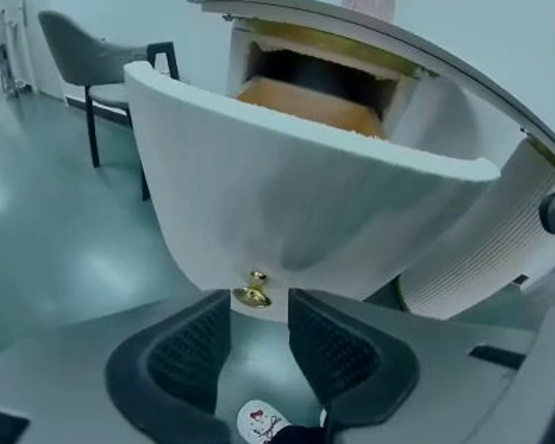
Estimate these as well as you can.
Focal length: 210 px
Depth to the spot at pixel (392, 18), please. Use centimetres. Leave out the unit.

39

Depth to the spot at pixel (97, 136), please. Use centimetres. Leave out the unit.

110

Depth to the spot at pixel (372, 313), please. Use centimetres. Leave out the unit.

8

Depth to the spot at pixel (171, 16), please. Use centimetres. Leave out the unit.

62

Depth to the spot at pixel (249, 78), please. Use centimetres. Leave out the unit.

32

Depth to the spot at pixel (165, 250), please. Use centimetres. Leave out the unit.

77

